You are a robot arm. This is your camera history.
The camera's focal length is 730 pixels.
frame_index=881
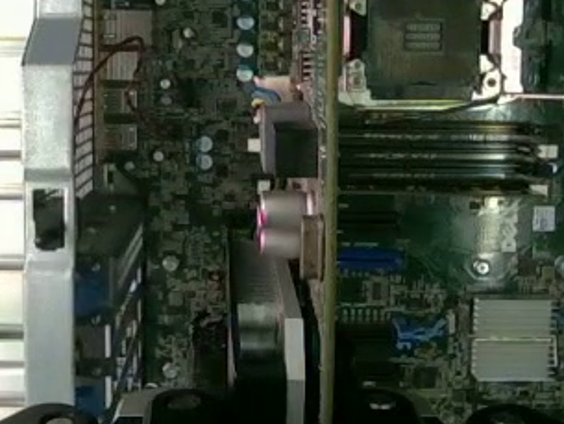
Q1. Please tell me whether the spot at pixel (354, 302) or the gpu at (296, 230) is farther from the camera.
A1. Farther: the spot at pixel (354, 302)

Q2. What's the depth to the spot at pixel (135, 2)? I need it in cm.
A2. I'd say 36.0 cm.

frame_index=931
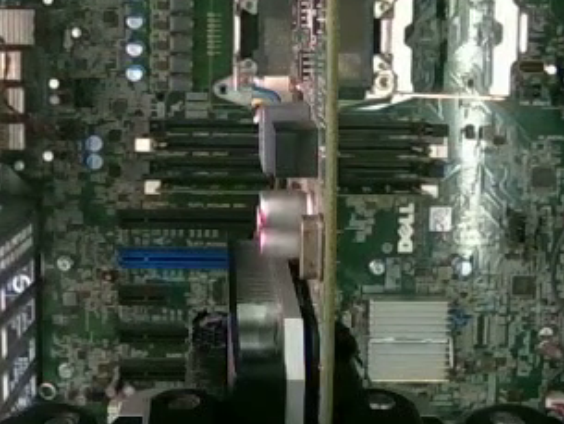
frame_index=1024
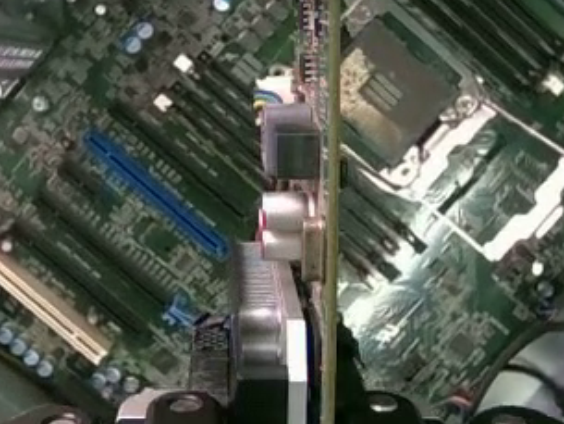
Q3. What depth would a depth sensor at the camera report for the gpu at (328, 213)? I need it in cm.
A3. Somewhere near 12.3 cm.

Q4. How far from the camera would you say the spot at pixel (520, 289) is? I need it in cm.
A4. I'd say 39.9 cm.

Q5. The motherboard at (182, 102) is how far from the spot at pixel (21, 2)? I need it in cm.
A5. Looks like 9.2 cm.

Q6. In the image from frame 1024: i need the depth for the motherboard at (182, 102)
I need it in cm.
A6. It's 36.6 cm away.

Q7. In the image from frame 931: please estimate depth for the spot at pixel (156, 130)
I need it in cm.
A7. About 36.1 cm.

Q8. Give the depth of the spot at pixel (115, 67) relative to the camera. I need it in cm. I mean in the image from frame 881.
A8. About 34.0 cm.

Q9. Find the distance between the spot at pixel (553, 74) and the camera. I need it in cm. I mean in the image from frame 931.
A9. 37.8 cm from the camera.

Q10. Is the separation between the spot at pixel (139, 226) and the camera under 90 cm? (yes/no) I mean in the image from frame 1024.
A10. yes

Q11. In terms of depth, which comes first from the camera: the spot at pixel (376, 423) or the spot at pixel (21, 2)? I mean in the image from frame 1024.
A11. That would be the spot at pixel (376, 423).

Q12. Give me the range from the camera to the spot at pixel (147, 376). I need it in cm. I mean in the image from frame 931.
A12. It's roughly 39.6 cm from the lens.

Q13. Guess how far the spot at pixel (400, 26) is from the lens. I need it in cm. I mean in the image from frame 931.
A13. Roughly 36.1 cm.

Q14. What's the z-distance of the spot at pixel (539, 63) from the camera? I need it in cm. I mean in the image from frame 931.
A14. 36.5 cm or so.

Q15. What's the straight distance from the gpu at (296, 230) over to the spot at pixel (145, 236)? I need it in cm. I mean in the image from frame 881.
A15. They're about 25.8 cm apart.

